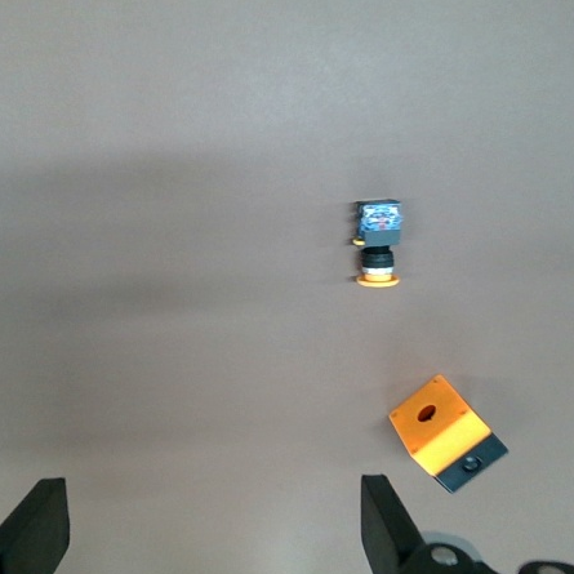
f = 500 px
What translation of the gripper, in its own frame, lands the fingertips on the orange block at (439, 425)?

Right by 19.5 cm, down by 9.1 cm and forward by 29.9 cm

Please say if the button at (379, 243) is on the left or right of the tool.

Right

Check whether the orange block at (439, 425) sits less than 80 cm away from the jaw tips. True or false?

True

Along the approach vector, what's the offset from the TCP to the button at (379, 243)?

29.6 cm

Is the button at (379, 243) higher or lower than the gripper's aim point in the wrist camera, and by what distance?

Up by 8.1 cm

